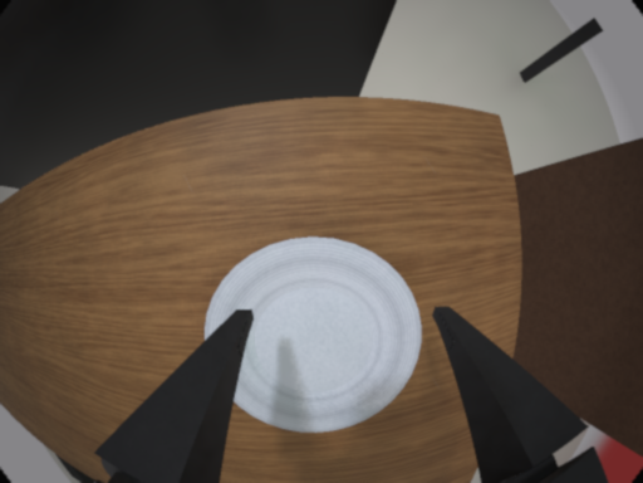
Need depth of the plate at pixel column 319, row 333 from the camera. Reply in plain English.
It's 15.4 centimeters away.

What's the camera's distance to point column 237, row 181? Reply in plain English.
Somewhere near 15.4 centimeters.

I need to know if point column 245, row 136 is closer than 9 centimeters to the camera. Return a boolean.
False

